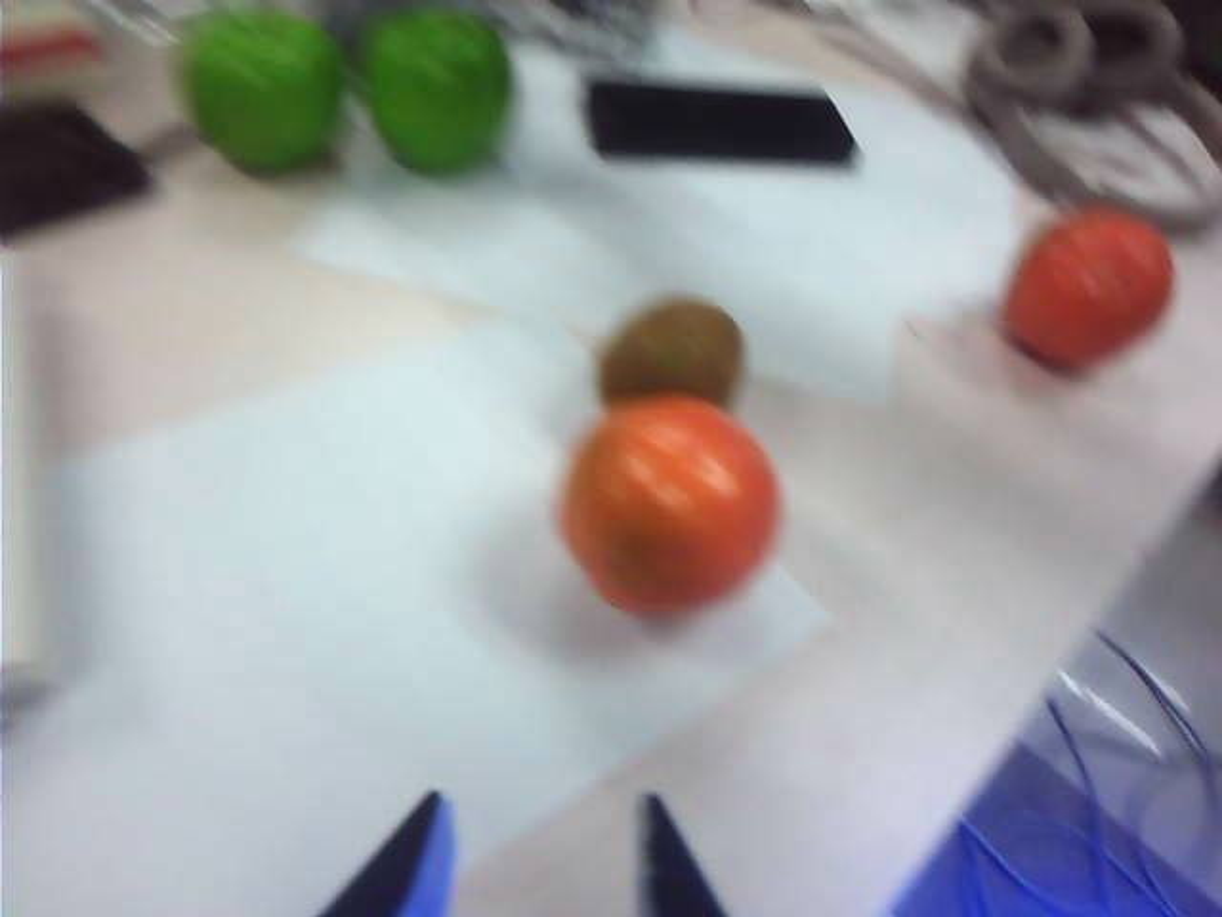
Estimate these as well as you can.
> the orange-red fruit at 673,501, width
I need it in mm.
Roughly 69mm.
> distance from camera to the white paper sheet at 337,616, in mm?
Roughly 302mm.
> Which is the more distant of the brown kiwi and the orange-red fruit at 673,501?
The brown kiwi.
